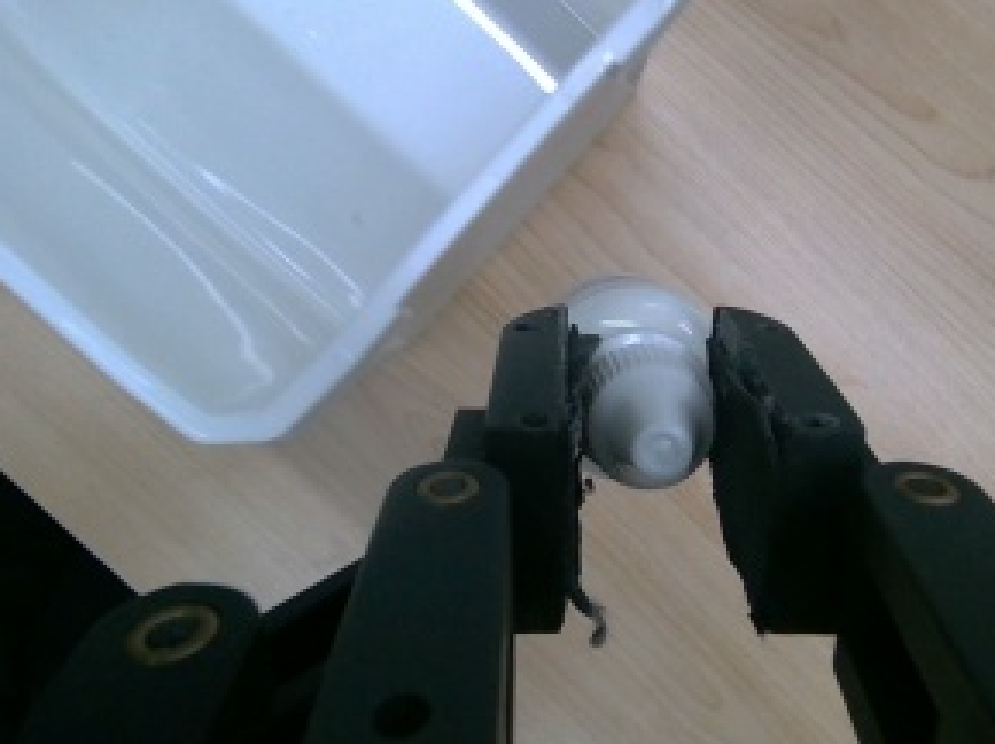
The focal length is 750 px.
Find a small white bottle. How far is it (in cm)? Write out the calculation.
Location: (645, 377)
Opposite edges: (583, 385), (707, 378)
Span in the image = sqrt((707 - 583)^2 + (385 - 378)^2) = 124 px
Real span: about 1.6 cm
Depth = focal length * real span / span in the image = 750 * 1.6 / 124 = 9.7 cm
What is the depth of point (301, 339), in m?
0.290
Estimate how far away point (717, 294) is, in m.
0.289
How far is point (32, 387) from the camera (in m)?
0.293
